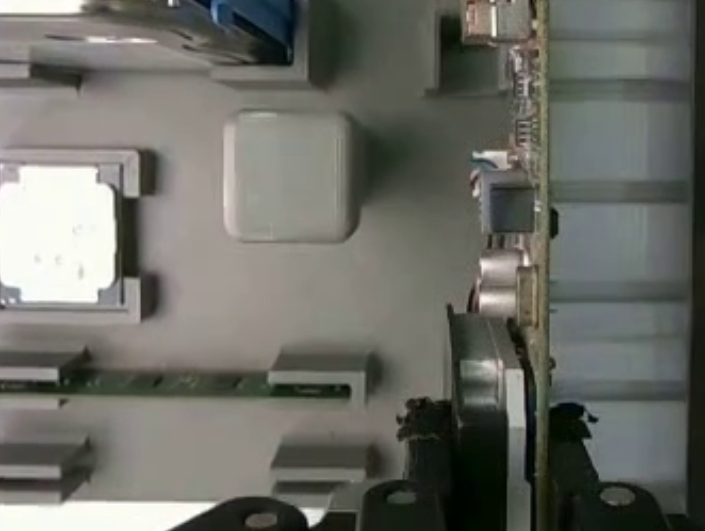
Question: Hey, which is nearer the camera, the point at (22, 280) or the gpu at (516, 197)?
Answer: the gpu at (516, 197)

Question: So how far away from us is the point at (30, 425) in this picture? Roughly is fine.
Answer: 348 millimeters

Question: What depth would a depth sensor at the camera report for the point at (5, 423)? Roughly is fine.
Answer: 349 millimeters

